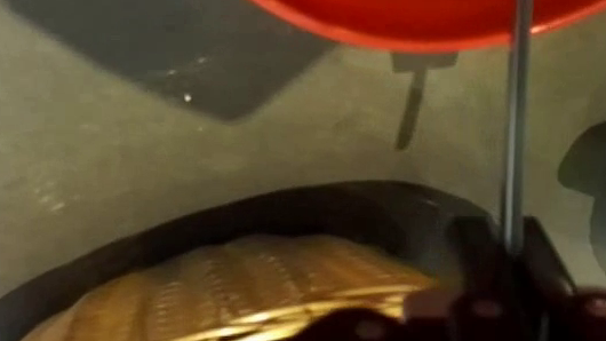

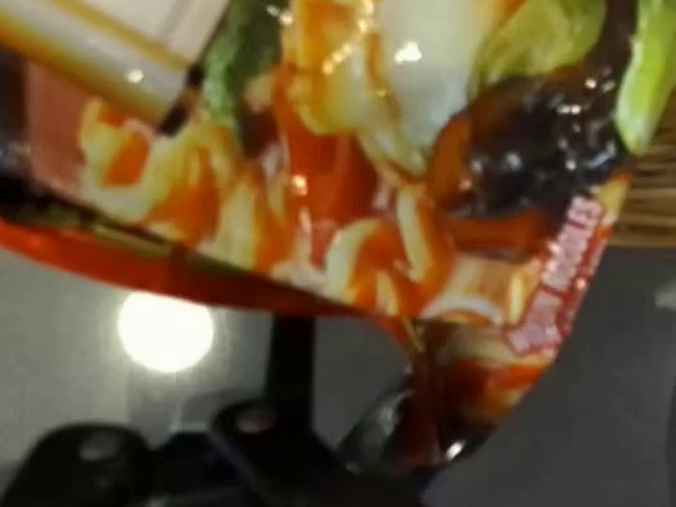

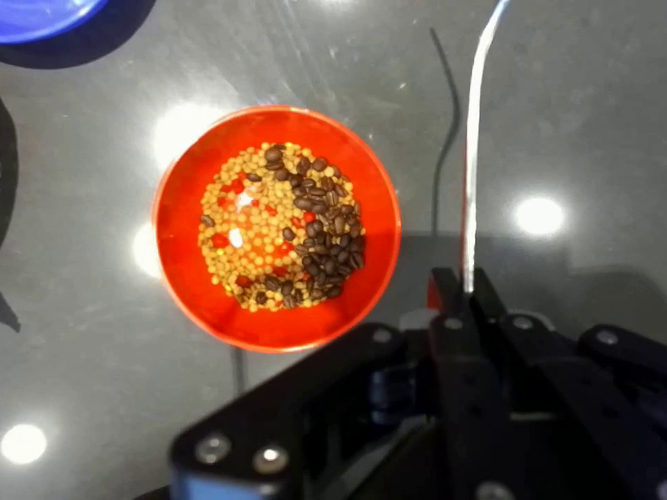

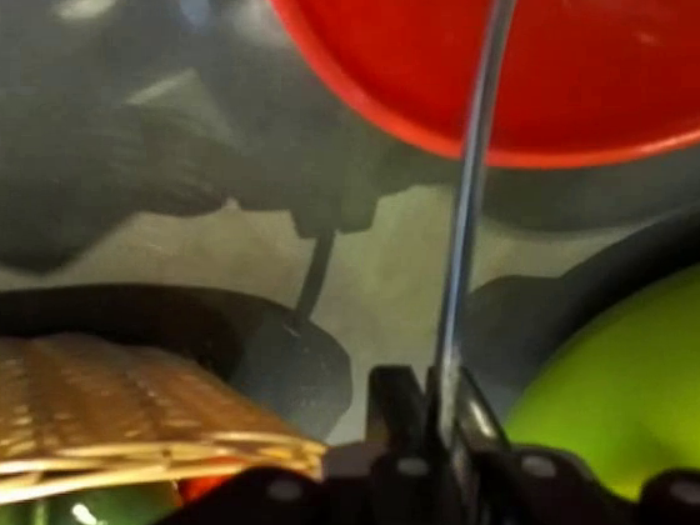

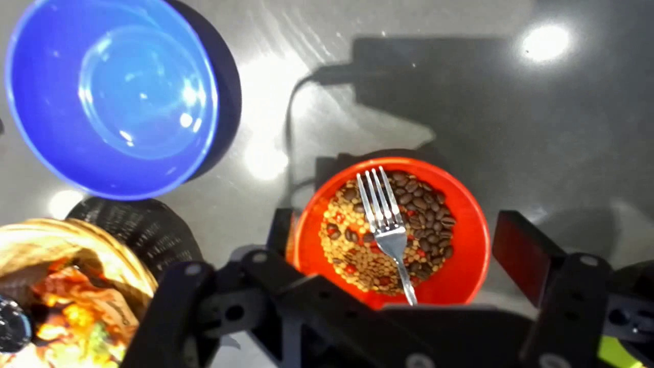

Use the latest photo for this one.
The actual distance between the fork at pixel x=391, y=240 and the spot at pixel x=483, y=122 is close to 4.5 in.
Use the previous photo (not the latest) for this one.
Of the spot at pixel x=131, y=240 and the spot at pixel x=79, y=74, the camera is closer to the spot at pixel x=79, y=74.
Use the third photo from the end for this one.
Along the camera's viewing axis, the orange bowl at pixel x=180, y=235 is 12.2 in out.
